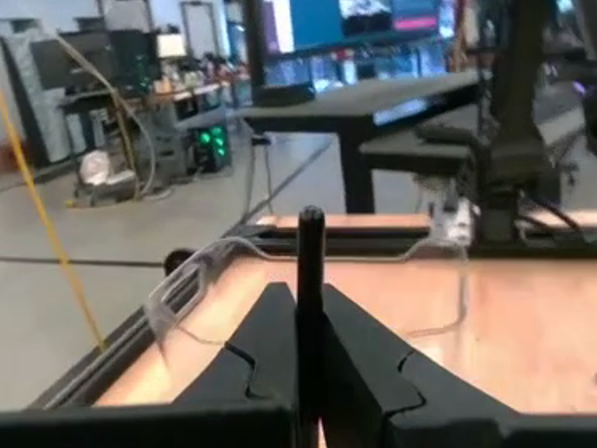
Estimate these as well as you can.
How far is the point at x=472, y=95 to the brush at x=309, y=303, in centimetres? 140.8 centimetres
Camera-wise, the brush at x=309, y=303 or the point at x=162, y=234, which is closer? The brush at x=309, y=303, it seems.
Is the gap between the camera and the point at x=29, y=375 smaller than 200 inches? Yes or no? yes
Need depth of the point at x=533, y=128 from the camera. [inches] 24.5 inches or so.
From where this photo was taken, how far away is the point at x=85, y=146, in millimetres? 4433 millimetres, roughly.
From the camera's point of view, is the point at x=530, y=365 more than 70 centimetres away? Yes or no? no
